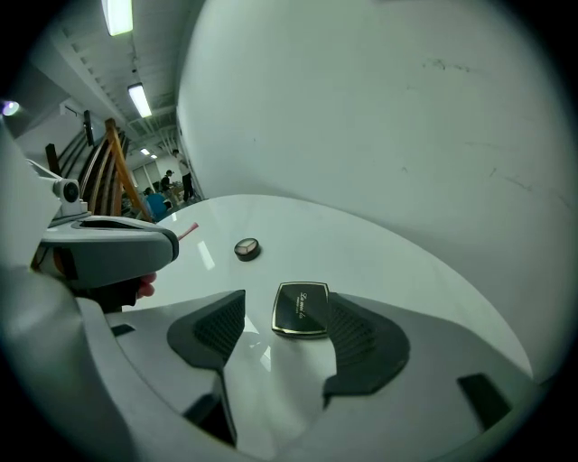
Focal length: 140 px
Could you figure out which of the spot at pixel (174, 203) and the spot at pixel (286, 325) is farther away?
spot at pixel (174, 203)
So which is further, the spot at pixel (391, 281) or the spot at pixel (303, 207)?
spot at pixel (303, 207)
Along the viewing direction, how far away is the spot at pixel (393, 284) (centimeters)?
16.1
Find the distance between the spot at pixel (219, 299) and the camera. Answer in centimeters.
7.0
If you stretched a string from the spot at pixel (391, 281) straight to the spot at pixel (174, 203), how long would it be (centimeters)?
471.5
